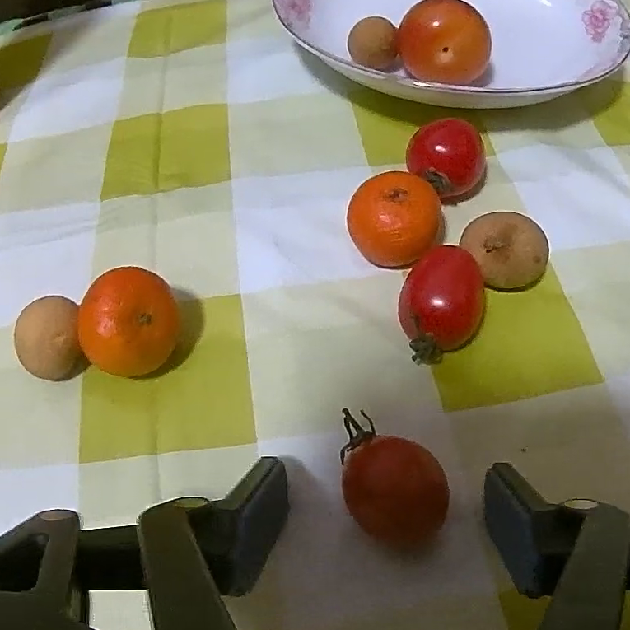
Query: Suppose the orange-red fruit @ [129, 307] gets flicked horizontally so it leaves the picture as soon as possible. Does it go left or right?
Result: Left
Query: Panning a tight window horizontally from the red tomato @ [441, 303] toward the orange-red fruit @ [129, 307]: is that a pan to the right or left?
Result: Left
